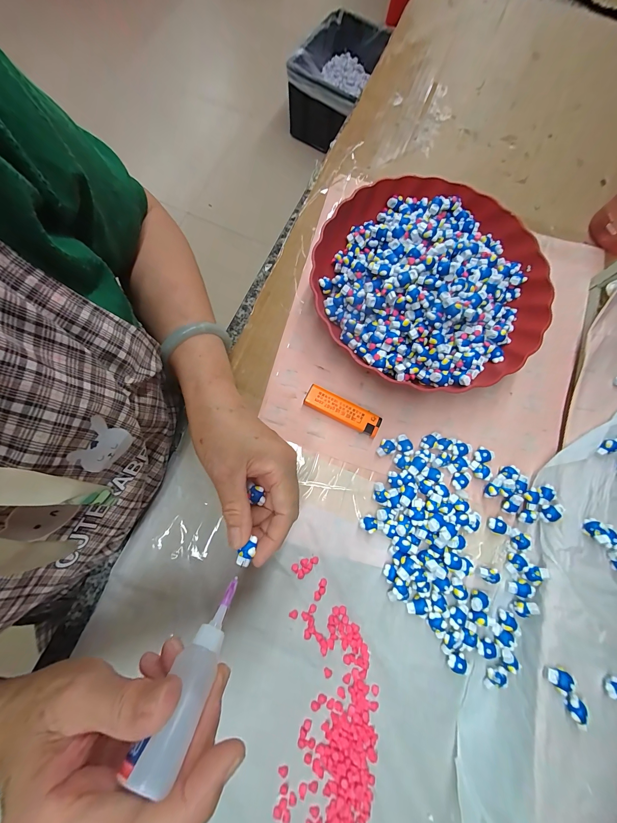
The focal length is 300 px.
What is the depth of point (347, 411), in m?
0.299
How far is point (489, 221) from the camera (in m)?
0.289
